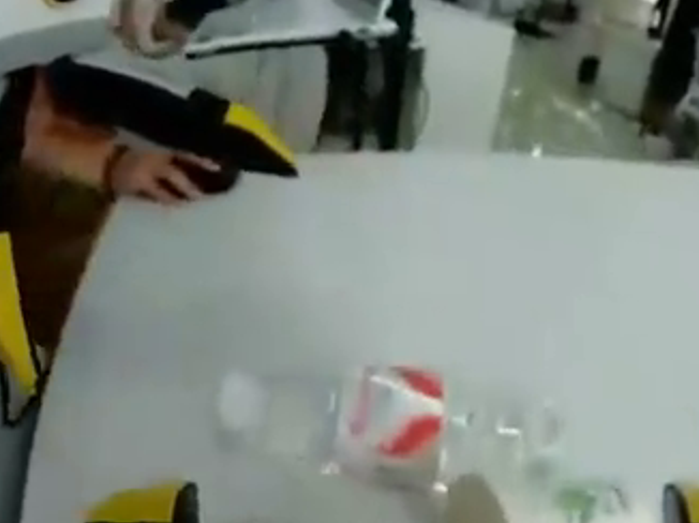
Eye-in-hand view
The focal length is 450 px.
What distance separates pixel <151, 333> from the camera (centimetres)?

30.4 centimetres, roughly.

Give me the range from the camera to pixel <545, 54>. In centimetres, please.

About 428.4 centimetres from the camera.

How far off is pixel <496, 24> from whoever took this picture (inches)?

67.1 inches.

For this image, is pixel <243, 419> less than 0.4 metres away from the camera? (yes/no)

yes

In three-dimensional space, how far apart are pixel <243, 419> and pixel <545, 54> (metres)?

Roughly 5.148 metres in a straight line.

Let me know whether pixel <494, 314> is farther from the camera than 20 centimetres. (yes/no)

yes

